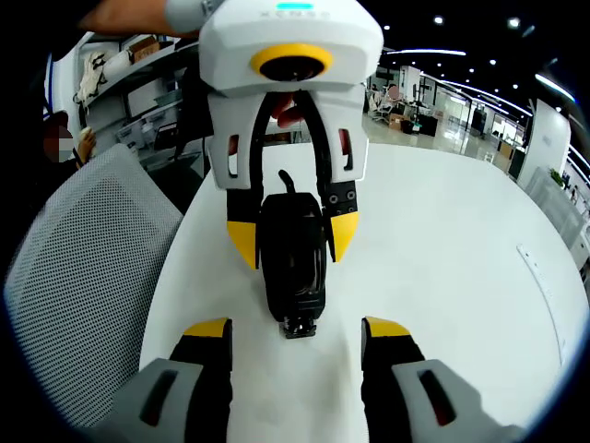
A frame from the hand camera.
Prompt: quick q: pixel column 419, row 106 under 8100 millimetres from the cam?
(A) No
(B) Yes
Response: (B)

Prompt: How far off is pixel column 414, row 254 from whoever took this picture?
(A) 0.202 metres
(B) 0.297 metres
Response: (A)

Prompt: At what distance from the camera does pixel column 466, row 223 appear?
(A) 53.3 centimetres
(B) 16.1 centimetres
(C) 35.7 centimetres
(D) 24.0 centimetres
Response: (D)

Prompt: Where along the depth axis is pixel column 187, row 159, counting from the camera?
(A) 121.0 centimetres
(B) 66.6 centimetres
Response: (A)

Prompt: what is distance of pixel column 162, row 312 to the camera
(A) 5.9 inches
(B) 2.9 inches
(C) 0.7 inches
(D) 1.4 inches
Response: (A)

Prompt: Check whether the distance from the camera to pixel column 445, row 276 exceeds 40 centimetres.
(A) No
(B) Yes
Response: (A)

